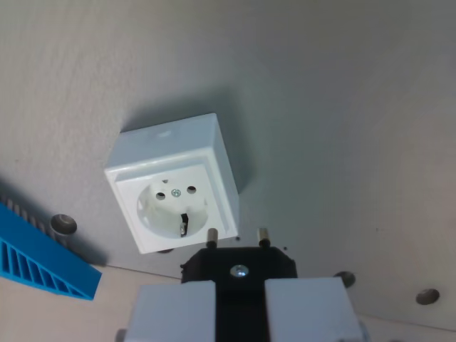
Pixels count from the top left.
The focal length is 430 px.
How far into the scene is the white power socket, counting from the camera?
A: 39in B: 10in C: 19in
B

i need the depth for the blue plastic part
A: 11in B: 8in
A

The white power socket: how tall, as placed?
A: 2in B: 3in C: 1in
A

